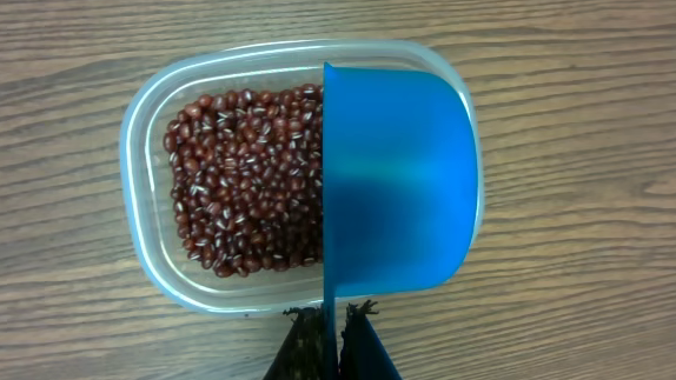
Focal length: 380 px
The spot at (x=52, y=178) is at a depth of 22.1 centimetres.
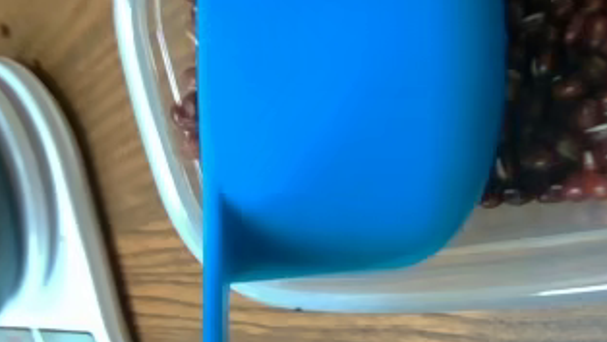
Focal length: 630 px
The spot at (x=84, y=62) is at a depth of 31.1 centimetres.
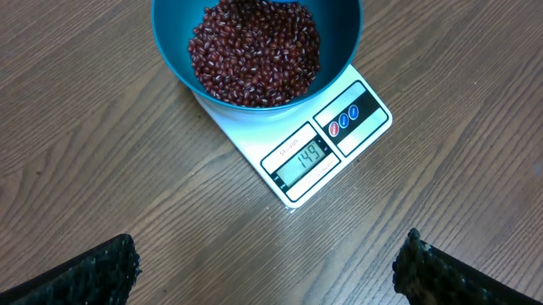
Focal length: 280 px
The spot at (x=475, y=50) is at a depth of 33.4 centimetres.
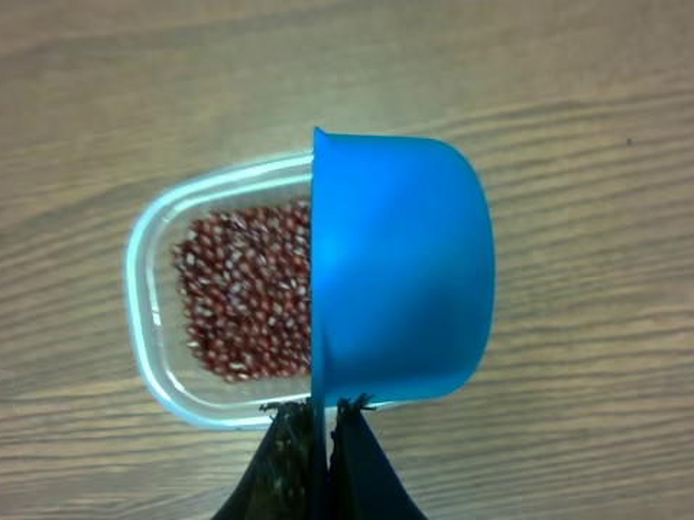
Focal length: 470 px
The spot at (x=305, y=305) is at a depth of 24.9 centimetres.
